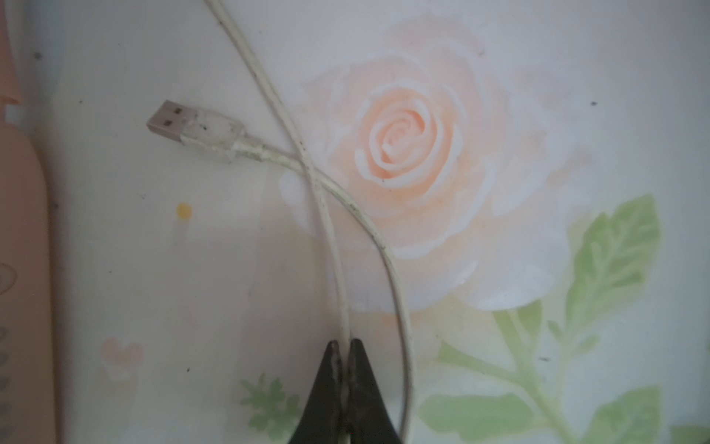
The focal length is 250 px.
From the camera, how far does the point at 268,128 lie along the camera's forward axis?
0.320ft

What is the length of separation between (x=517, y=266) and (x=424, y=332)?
0.044 m

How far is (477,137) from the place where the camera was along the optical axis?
9.7 cm

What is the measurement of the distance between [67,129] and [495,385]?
7.68 inches

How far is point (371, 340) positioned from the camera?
100mm

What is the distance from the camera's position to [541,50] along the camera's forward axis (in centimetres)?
9.6

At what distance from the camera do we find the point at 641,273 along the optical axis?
98 mm

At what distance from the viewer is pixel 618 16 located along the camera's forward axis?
0.315ft

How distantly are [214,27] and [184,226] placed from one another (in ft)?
0.241

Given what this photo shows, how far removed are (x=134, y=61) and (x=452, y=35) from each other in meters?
0.124

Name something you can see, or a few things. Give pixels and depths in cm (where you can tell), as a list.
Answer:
- table (575, 77): 9.7 cm
- white USB cable (333, 246)

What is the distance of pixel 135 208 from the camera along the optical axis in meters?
0.099

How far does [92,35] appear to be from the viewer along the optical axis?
0.318ft

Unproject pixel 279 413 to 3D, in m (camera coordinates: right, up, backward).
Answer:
(-0.028, -0.075, -0.101)

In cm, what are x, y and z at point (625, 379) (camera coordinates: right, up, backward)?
(11.1, -6.2, -10.0)
